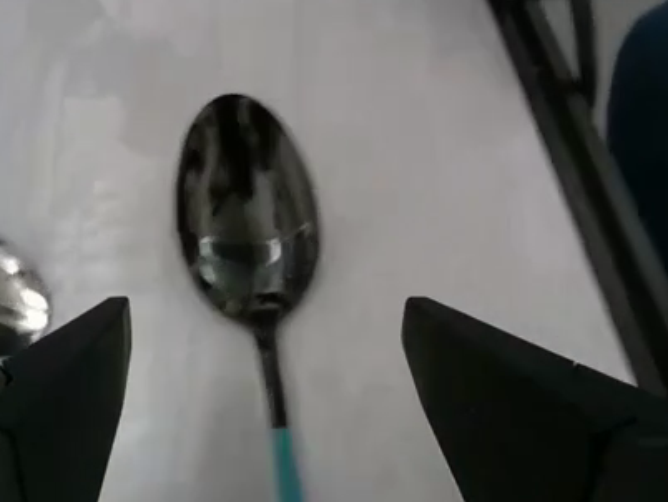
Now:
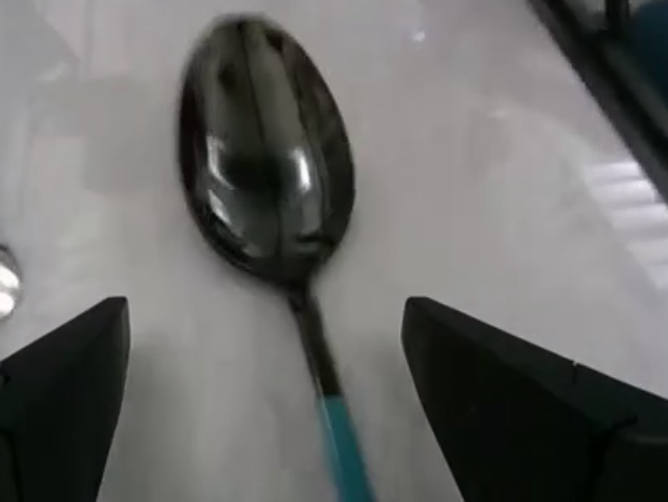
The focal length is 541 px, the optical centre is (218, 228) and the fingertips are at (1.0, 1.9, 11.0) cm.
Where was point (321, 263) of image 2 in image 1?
[285, 311]
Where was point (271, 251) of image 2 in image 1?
[241, 306]
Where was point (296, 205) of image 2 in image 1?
[265, 272]
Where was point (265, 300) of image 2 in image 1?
[236, 337]
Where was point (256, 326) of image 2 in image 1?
[228, 362]
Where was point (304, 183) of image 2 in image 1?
[272, 256]
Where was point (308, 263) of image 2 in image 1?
[272, 312]
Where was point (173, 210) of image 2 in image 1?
[170, 254]
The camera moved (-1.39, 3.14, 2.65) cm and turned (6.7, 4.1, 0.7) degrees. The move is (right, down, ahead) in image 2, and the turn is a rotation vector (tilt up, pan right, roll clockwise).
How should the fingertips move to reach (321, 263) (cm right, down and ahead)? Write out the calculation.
In image 1: (285, 311)
Lens distortion: small
Corrected for the turn = (285, 311) rotated by (-6.7, -4.1, -0.7) degrees = (249, 376)
Parallax in y = 376 − 263 = 113 px
Pixels from centre = 376 − 228 = 148 px
Depth = (focal length × move down − pixels from centre × move ahead) ÷ parallax = (541 × 3.14 − 148 × 2.65) ÷ 113 = (1698.74 − 392.2) ÷ 113 = 1306.54 ÷ 113 = 11.6 cm
Right of the camera = (x − centre x) × depth ÷ focal length = (321 − 218) × 11.6 ÷ 541 = 2.2 cm
Down from the camera = (y − centre y) × depth ÷ focal length = (263 − 228) × 11.6 ÷ 541 = 0.8 cm
From the fingertips = (right, down, depth) − fingertips = (2.2, 0.8, 11.6) − (1.0, 1.9, 11.0) = (1.2, -1.1, 0.6) cm
Between the fingers? maybe
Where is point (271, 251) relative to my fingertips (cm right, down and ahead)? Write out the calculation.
In image 1: (241, 306)
Lens distortion: small
Corrected for the turn = (241, 306) rotated by (-6.7, -4.1, -0.7) degrees = (204, 372)
Parallax in y = 372 − 251 = 121 px
Pixels from centre = 372 − 228 = 144 px
Depth = (focal length × move down − pixels from centre × move ahead) ÷ parallax = (541 × 3.14 − 144 × 2.65) ÷ 121 = (1698.74 − 381.6) ÷ 121 = 1317.14 ÷ 121 = 10.9 cm
Right of the camera = (x − centre x) × depth ÷ focal length = (271 − 218) × 10.9 ÷ 541 = 1.1 cm
Down from the camera = (y − centre y) × depth ÷ focal length = (251 − 228) × 10.9 ÷ 541 = 0.5 cm
From the fingertips = (right, down, depth) − fingertips = (1.1, 0.5, 10.9) − (1.0, 1.9, 11.0) = (0.1, -1.4, -0.1) cm
Between the fingers? maybe
